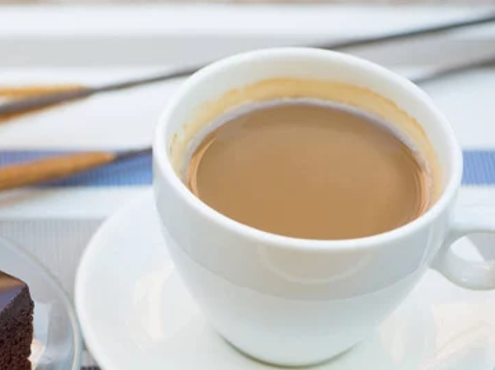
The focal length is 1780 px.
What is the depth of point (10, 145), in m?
0.641
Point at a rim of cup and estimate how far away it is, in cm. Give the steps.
Pixel: (288, 240)
Edge pixels: (155, 133), (462, 169)
Size in pixels = √((462 - 155)² + (169 - 133)²) = 309 px
Actual size ≈ 8.9 cm
Distance = focal length · actual size / size in pixels = 1780 · 8.9 / 309 = 51.3 cm
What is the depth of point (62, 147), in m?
0.640
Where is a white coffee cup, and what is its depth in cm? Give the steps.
Pixel: (292, 269)
Edge pixels: (154, 148), (488, 289)
Size in pixels = √((488 - 154)² + (289 - 148)²) = 363 px
Actual size ≈ 10.5 cm
Distance = focal length · actual size / size in pixels = 1780 · 10.5 / 363 = 51.5 cm
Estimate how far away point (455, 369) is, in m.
0.538
